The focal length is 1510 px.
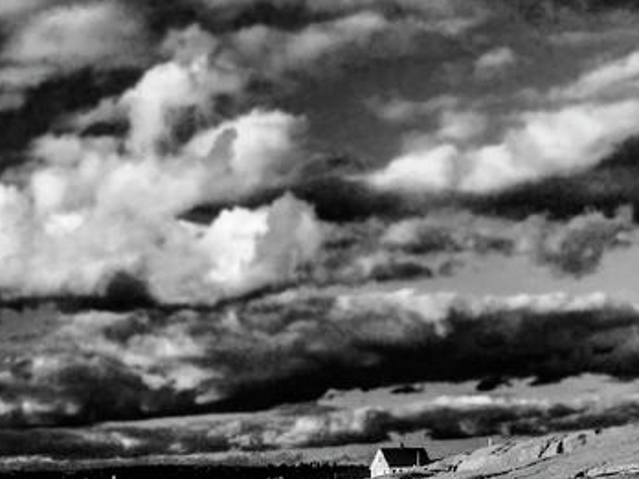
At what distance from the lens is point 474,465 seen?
90.1 feet

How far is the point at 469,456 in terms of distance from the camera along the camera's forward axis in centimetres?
2952

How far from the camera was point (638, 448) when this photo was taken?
77.5ft

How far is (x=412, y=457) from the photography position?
145 feet
